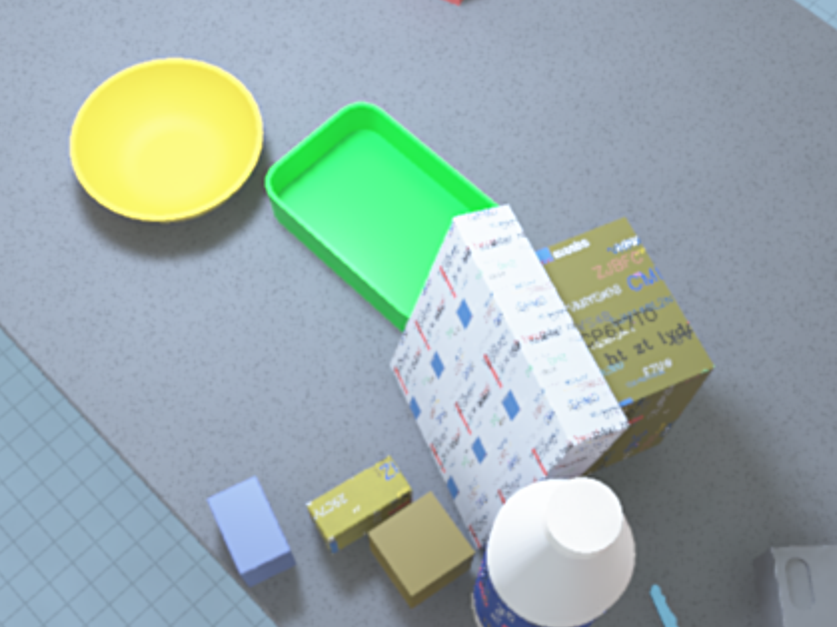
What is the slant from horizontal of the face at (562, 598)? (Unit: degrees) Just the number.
63
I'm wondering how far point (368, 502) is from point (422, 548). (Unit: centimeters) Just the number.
4.1
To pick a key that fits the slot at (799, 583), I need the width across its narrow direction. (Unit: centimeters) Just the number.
1.3
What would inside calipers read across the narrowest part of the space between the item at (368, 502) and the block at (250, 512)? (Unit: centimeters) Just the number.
1.8
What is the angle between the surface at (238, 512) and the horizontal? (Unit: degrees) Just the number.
0
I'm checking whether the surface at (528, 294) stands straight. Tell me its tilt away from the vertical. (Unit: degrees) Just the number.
76
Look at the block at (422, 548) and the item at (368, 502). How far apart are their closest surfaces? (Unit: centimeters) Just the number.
0.8
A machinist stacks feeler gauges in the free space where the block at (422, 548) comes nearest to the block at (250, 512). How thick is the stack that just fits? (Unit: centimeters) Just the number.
4.3
